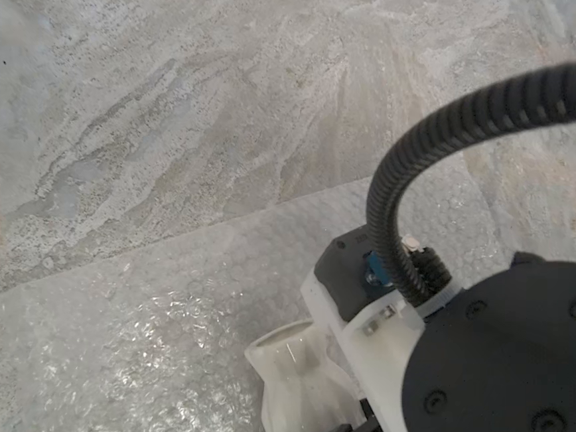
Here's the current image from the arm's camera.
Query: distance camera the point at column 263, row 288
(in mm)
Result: ~313 mm
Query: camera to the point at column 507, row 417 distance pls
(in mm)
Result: ~100 mm
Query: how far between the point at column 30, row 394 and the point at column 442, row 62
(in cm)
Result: ~42.6 cm
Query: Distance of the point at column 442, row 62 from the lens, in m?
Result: ~0.444 m
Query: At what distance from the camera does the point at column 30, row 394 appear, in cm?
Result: ~24.1 cm
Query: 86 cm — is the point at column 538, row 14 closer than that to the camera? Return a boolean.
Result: True
